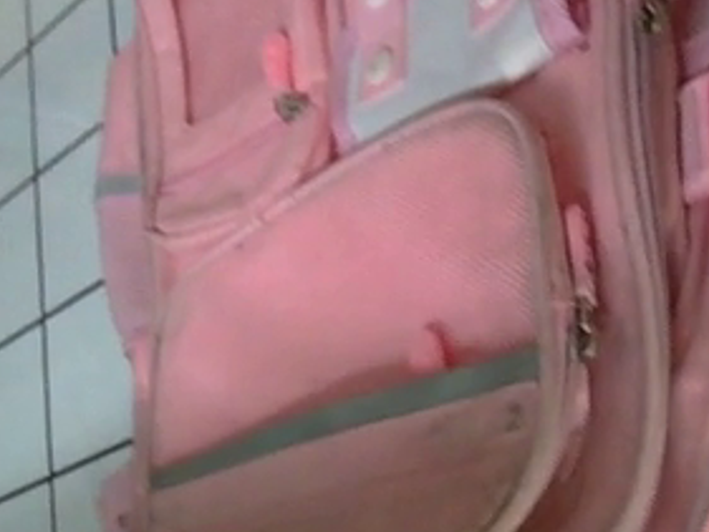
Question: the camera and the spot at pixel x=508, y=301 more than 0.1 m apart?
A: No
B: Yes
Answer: B

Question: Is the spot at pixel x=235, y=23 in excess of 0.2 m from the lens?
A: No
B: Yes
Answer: B

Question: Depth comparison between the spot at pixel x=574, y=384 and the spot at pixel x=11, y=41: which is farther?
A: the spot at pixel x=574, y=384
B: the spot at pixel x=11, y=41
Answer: B

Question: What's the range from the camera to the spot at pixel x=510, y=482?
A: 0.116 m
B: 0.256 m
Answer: B

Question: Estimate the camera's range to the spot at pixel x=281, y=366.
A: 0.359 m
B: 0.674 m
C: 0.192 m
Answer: A

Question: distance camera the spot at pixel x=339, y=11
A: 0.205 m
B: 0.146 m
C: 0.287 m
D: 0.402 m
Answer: D

